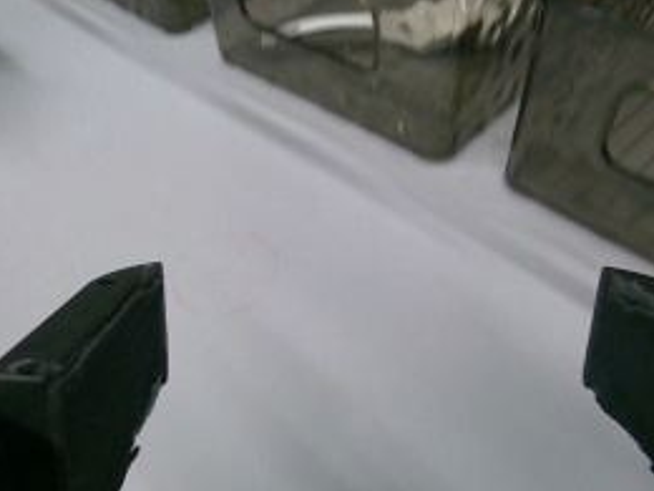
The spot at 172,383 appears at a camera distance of 17.1 centimetres.
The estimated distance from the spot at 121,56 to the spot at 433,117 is 19.5 centimetres.
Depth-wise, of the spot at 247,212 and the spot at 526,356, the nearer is the spot at 526,356.
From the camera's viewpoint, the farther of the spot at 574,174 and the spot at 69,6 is the spot at 69,6.
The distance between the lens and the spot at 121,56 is 31.2 centimetres.
